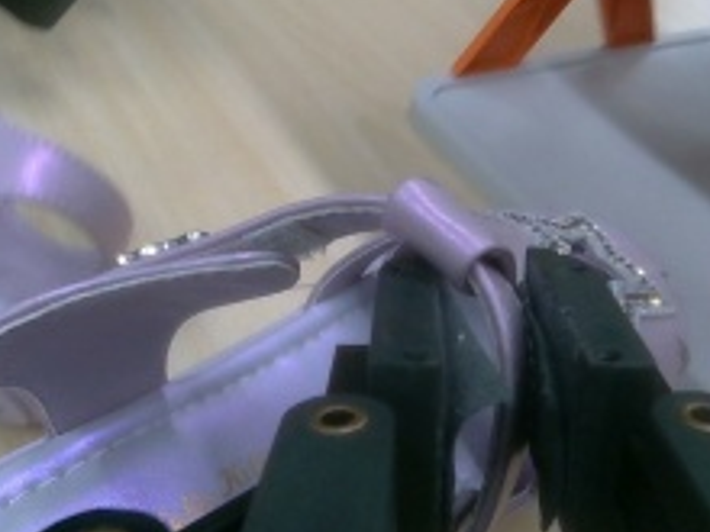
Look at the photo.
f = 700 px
1. Report the depth value at the surface at (263, 178).
0.275 m
2. depth from camera for the surface at (30, 46)
0.318 m
3. Quick one: depth of the surface at (495, 24)?
0.316 m
4. How distant is the surface at (30, 46) from the surface at (263, 178)?
0.131 m
5. Say the depth of the surface at (524, 82).
0.338 m
6. Does the surface at (37, 504) fall at a range of less than 0.05 m from the camera?
No
